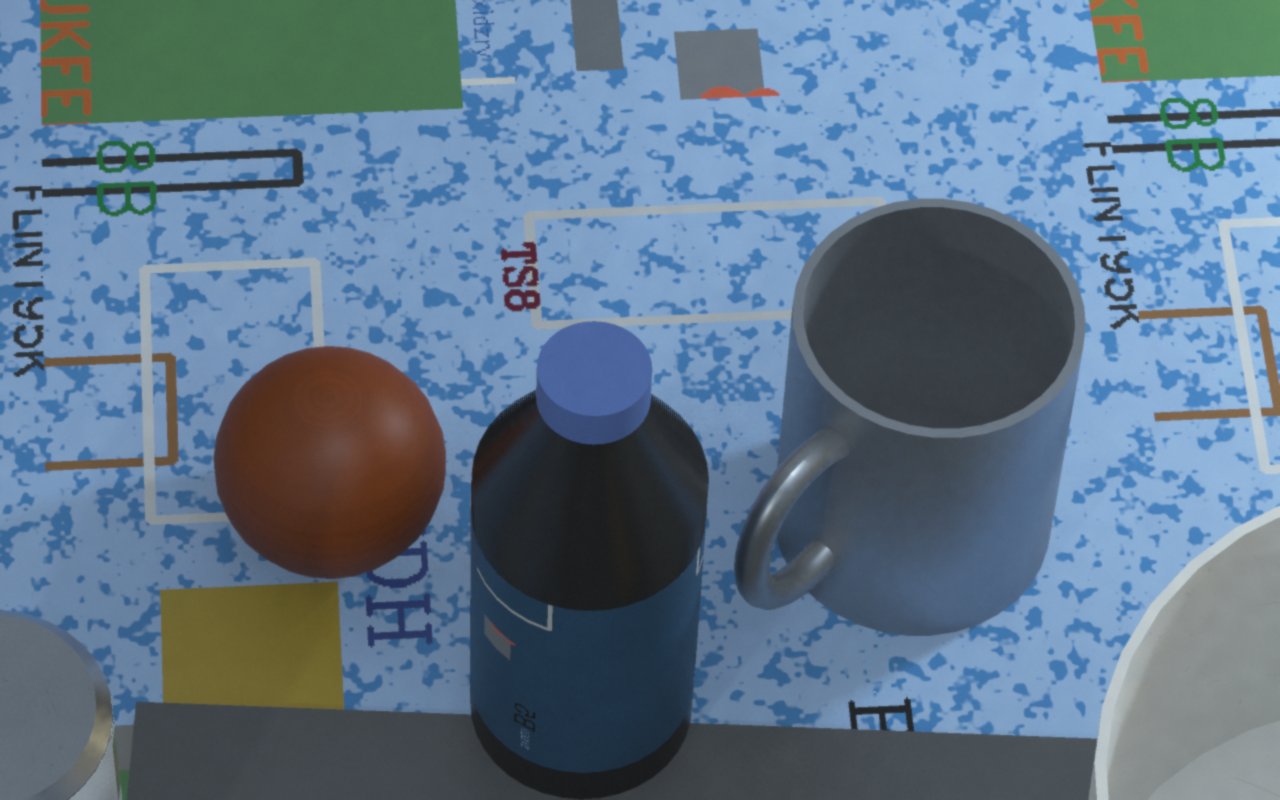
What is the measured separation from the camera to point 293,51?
5.253 ft

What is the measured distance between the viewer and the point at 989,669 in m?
1.480

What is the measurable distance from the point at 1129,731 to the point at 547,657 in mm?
159

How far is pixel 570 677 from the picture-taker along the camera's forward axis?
139.7 cm

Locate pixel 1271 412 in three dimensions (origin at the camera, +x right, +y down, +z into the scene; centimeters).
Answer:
(18.9, 0.4, 153.5)

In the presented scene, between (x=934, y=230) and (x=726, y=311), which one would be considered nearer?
(x=934, y=230)

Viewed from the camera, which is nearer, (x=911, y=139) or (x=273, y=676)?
(x=273, y=676)

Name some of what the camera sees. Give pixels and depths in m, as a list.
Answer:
- bottle (586,571): 1.354 m
- mug (928,358): 1.507 m

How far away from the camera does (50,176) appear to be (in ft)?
5.153

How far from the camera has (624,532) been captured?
1.351 meters

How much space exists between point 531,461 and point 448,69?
0.917 ft

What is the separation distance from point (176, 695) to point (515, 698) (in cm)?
11.0

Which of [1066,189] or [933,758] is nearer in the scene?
[933,758]

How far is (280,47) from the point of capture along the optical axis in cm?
160.2

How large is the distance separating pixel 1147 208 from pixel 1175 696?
21.4 centimetres

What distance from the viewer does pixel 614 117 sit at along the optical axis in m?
1.590

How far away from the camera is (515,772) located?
1450 millimetres

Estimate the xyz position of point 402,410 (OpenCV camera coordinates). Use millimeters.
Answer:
(-67, 3, 1454)
